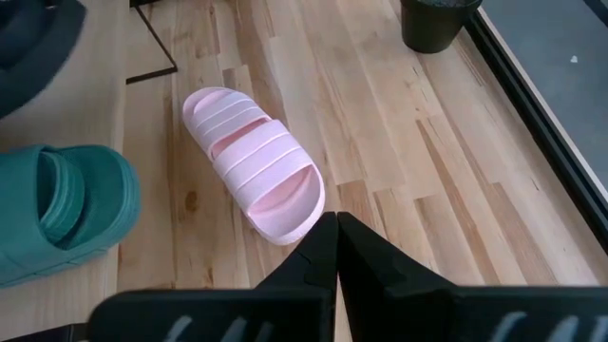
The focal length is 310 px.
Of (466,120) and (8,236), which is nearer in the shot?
(8,236)

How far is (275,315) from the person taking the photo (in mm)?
36

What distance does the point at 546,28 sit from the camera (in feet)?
5.55

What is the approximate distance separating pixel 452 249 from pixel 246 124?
30.0 centimetres

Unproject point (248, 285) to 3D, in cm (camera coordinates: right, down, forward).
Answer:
(-7.6, 13.8, 37.6)

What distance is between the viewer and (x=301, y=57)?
52.8 centimetres

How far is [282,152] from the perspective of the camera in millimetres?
346

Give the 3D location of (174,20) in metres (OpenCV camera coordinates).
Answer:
(-0.267, -0.297, 0.601)

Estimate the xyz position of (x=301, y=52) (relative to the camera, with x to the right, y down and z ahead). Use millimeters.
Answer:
(-16, -206, 532)

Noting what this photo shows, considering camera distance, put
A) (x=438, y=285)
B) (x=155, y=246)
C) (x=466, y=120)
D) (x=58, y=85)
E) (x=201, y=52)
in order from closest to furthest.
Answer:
(x=438, y=285) → (x=58, y=85) → (x=155, y=246) → (x=466, y=120) → (x=201, y=52)

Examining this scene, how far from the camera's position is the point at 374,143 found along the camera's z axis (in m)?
0.44

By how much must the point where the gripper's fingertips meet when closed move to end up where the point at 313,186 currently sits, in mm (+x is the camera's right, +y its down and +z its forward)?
(-8, -2, 240)

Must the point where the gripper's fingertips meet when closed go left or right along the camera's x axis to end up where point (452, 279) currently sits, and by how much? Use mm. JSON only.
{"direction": "right", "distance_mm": 155}

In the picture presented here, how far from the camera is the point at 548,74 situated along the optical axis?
1552 mm

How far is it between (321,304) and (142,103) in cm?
57.5

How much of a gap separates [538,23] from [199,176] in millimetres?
2085

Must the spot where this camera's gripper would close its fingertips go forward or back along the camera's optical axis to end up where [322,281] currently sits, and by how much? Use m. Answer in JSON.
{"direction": "back", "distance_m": 0.048}

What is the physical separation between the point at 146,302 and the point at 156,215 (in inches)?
17.34

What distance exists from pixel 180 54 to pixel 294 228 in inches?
16.31

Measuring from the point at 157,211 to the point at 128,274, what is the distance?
8.6 centimetres

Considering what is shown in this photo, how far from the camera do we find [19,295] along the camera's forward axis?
24.4cm

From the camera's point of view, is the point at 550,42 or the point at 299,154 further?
the point at 550,42

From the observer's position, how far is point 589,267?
35.0 cm

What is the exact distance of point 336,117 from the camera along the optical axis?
46.9 cm

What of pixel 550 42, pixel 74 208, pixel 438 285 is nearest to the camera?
pixel 438 285

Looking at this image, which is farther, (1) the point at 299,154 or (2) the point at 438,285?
(1) the point at 299,154

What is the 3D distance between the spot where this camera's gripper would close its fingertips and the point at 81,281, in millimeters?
246
